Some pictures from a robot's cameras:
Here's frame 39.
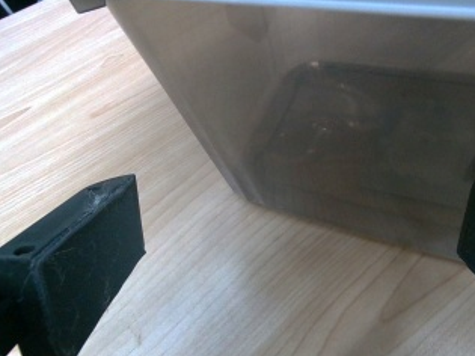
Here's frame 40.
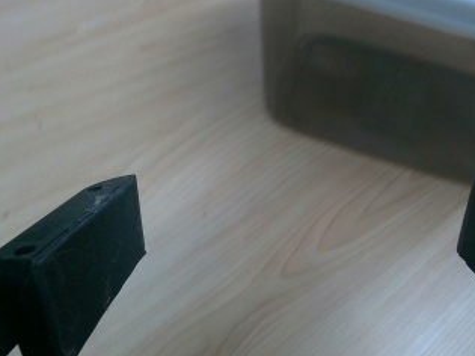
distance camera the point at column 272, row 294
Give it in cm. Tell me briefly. The camera is 18.8cm from the point at column 272, row 294.
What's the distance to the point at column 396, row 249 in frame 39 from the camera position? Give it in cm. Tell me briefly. It's roughly 14.3cm from the lens.
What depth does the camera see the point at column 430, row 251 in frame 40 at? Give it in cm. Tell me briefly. Roughly 19.7cm.
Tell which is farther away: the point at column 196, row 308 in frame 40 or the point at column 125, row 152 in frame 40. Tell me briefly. It would be the point at column 125, row 152 in frame 40.
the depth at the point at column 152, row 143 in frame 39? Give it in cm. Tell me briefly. Maybe 22.0cm.
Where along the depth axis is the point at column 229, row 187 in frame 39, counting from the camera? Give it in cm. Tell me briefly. It's 18.5cm away.
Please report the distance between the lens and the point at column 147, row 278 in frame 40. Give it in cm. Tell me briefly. Estimated at 19.6cm.
